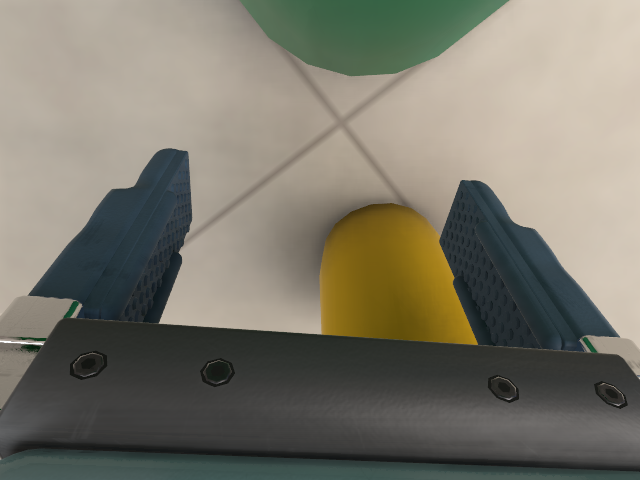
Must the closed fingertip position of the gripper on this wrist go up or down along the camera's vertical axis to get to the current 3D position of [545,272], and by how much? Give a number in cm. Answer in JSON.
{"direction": "down", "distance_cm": 2.3}

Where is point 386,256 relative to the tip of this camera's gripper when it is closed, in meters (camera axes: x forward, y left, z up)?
(0.043, -0.030, -0.022)

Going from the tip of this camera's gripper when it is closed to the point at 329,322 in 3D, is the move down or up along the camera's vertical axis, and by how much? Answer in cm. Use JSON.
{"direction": "down", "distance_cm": 5.3}

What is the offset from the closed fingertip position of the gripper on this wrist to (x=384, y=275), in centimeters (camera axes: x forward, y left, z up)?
(3.3, -2.7, -3.1)

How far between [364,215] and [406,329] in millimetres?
86

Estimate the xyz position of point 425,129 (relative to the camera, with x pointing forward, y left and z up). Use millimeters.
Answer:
(215, -54, 57)

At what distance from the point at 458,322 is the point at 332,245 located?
8.4 cm

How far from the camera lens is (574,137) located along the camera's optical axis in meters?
0.219

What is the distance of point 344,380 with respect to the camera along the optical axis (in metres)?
0.062

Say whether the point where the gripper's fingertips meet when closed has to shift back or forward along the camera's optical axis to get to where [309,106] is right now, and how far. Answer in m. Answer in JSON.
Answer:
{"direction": "forward", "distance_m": 0.053}

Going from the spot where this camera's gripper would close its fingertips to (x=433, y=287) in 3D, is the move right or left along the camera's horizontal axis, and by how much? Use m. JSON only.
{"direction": "right", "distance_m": 0.047}

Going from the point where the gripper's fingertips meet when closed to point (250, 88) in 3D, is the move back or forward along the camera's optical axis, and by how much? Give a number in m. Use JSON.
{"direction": "forward", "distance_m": 0.048}

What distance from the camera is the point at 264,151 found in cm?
21.9

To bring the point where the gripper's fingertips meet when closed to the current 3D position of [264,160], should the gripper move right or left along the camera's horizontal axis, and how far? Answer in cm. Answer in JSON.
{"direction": "left", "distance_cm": 3.1}

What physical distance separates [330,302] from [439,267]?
5.4 cm

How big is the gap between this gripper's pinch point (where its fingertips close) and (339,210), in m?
0.090

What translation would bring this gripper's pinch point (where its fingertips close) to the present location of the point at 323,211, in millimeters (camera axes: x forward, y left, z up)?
(89, -1, 2)

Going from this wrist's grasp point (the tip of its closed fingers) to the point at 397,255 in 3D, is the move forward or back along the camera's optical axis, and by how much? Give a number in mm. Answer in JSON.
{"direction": "forward", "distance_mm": 43}

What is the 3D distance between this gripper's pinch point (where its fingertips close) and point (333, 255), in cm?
7.2

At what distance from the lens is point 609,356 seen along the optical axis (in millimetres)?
73
